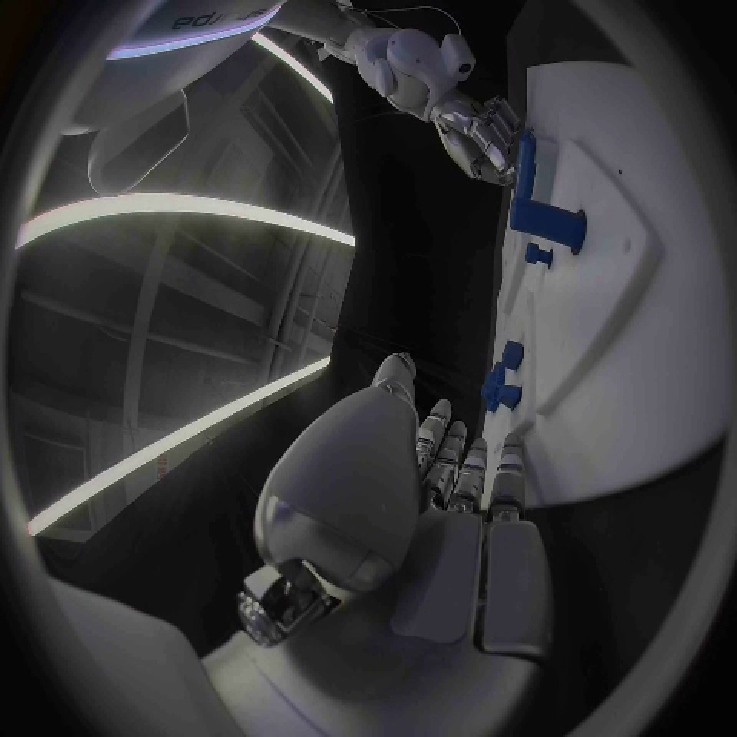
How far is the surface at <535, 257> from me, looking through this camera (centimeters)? 10.7 centimeters.
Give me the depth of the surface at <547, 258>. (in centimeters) 10.4 centimeters.
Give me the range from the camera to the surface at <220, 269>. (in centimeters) 176.4 centimeters.
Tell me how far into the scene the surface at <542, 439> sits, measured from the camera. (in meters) 0.095 meters.
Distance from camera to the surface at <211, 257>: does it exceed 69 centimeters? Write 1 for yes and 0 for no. 1
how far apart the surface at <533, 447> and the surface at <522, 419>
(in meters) 0.018 meters.
